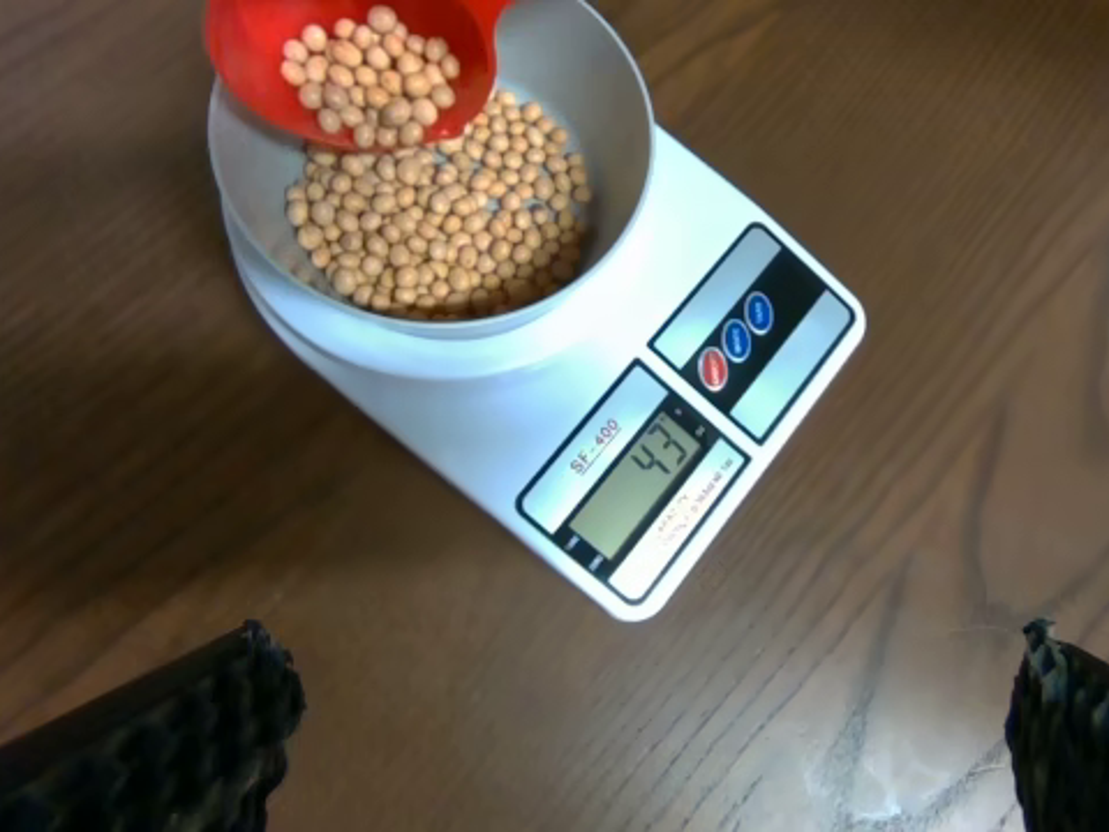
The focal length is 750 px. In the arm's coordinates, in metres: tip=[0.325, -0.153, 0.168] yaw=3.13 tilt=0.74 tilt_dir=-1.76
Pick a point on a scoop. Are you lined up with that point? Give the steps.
Scoop: at (356, 58)
Spot straight below the gripper: (579, 645)
Offset right in the image ≈ -0.070 m
Offset up in the image ≈ 0.151 m
Image right, in the arm's axes = (cos(yaw), sin(yaw)) = (cos(3.13), sin(3.13)) = (-1.000, 0.012)
Image up, in the arm's axes = (-sin(yaw), cos(yaw)) = (-0.012, -1.000)
Move = offset right × image right + offset up × image up = -0.070 × (-1.000, 0.012) + 0.151 × (-0.012, -1.000) = (0.068, -0.152) m
Target = tip + move = (0.325, -0.153) + (0.068, -0.152) = (0.393, -0.305) m
Distance to move = √(0.068² + (-0.152)²) = 0.167 m
Lined up (within 0.02 m)? 0.167 ≥ 0.02, so no
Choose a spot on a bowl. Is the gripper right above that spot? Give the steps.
Bowl: at (613, 125)
Spot straight below the gripper: (579, 645)
Offset right in the image ≈ 0.002 m
Offset up in the image ≈ 0.160 m
Image right, in the arm's axes = (cos(yaw), sin(yaw)) = (cos(3.13), sin(3.13)) = (-1.000, 0.012)
Image up, in the arm's axes = (-sin(yaw), cos(yaw)) = (-0.012, -1.000)
Move = offset right × image right + offset up × image up = 0.002 × (-1.000, 0.012) + 0.160 × (-0.012, -1.000) = (-0.004, -0.160) m
Target = tip + move = (0.325, -0.153) + (-0.004, -0.160) = (0.321, -0.313) m
Distance to move = √((-0.004)² + (-0.160)²) = 0.160 m
Lined up (within 0.02 m)? 0.160 ≥ 0.02, so no
